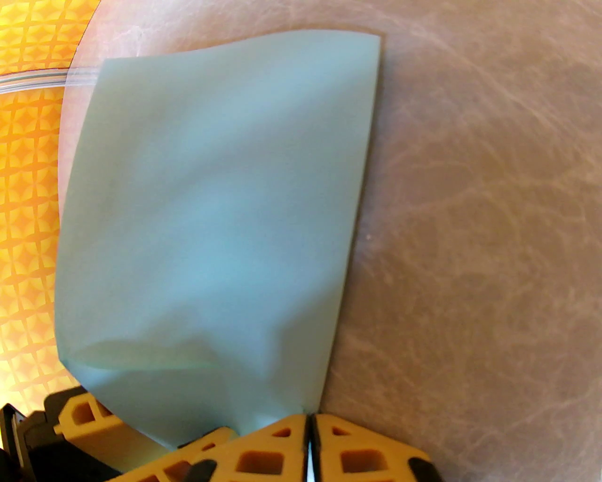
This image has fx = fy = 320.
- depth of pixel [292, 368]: 8.4 cm.
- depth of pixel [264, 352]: 8.5 cm.
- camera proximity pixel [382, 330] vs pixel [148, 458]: Pixel [382, 330].
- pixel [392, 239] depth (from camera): 6.4 cm.
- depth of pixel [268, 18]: 7.3 cm.
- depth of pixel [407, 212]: 6.1 cm.
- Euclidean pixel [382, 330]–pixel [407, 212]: 2.7 cm.
